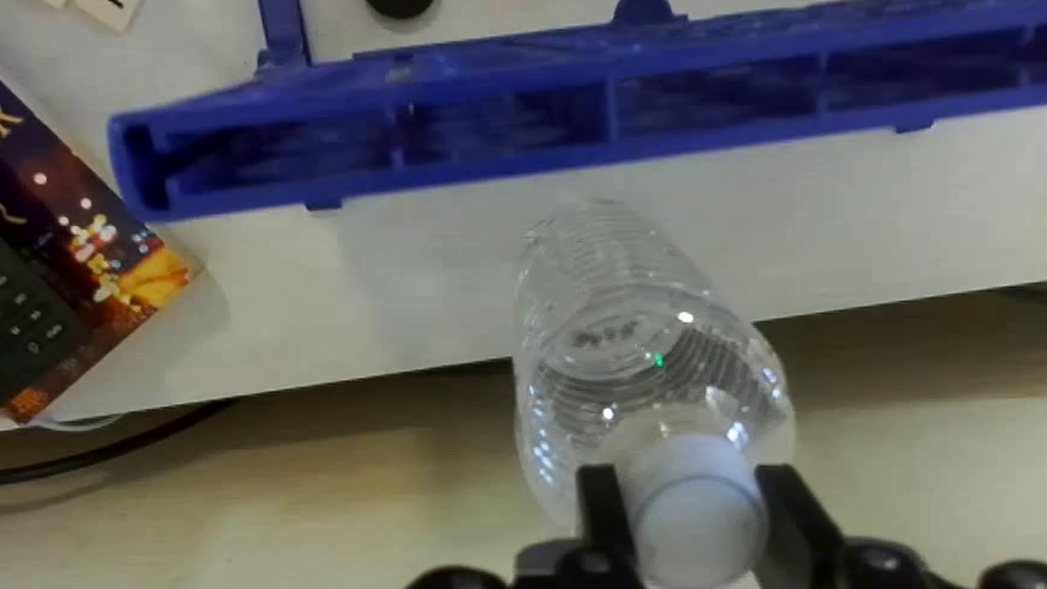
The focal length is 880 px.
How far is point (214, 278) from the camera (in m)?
0.393
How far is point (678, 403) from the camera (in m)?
0.193
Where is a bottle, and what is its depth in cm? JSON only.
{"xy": [653, 391], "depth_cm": 19.8}
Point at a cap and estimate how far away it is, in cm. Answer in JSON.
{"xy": [696, 508], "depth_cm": 16.1}
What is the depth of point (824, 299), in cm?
42.9
